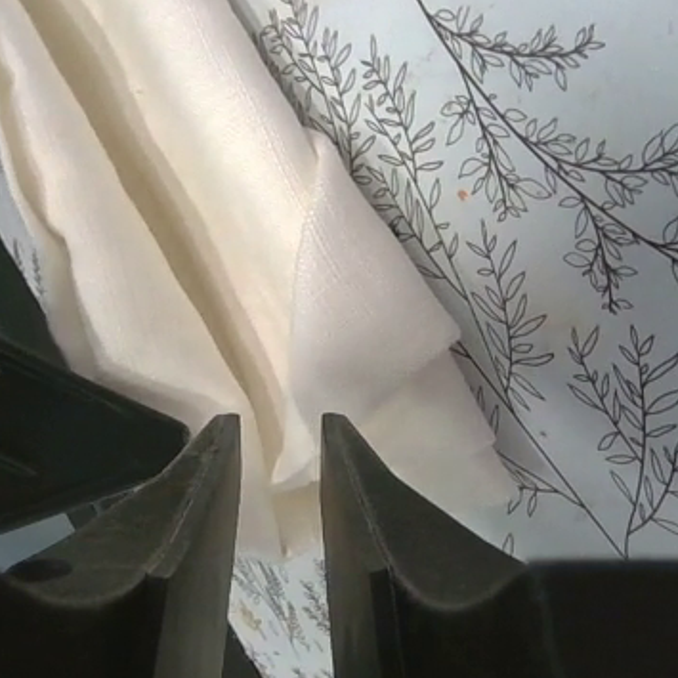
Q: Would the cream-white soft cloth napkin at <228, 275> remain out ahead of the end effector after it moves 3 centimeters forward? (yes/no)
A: yes
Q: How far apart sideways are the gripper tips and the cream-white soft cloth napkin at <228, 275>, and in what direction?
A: 1.4 centimeters to the left
